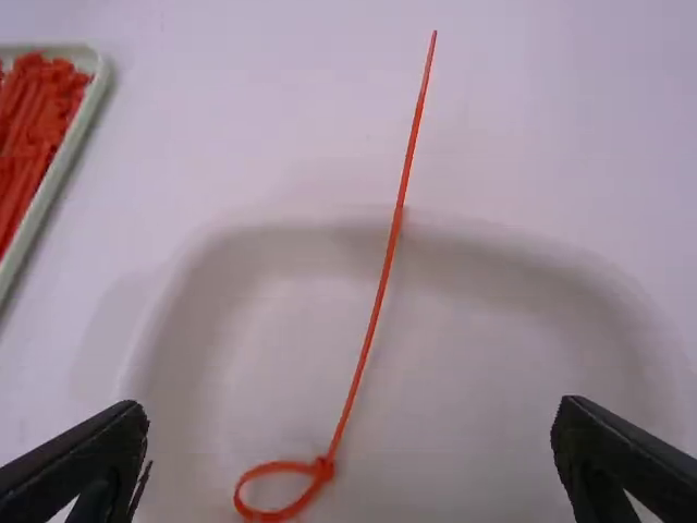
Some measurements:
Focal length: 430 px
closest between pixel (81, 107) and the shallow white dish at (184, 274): The shallow white dish at (184, 274).
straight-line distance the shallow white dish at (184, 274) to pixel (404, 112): 15 cm.
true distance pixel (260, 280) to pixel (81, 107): 18 cm.
